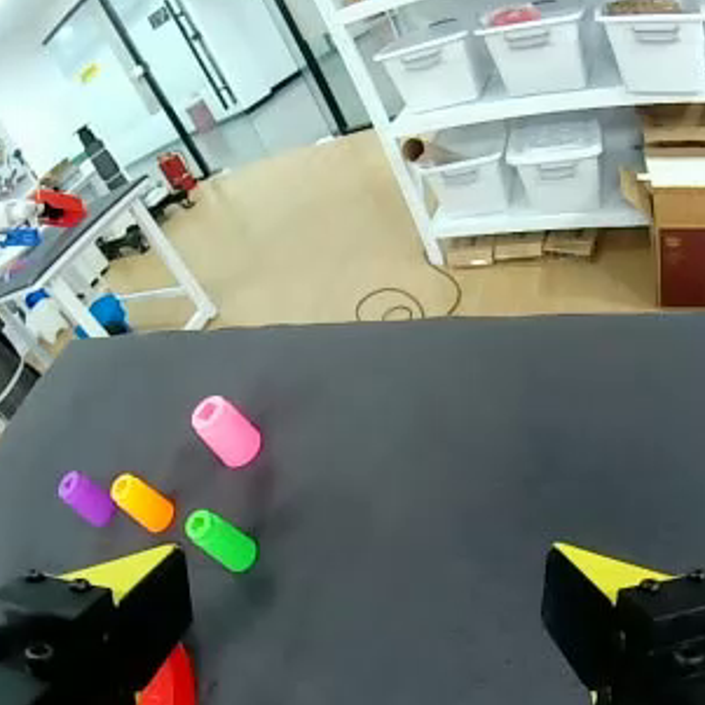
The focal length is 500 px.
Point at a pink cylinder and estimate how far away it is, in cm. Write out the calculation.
Position in the image: (235, 441)
Edge pixels: (199, 404), (252, 457)
Size in pixels = sqrt((252 - 199)^2 + (457 - 404)^2) = 75 px
Physical size: about 6.4 cm
Depth = focal length * physical size / size in pixels = 500 * 6.4 / 75 = 42.7 cm
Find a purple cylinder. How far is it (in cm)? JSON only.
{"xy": [78, 490], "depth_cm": 40.1}
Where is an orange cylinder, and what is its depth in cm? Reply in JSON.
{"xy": [153, 511], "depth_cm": 38.3}
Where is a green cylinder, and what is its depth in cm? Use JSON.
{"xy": [230, 546], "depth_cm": 32.4}
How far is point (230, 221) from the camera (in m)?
3.023
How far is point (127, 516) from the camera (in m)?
0.429
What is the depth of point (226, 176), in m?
3.925
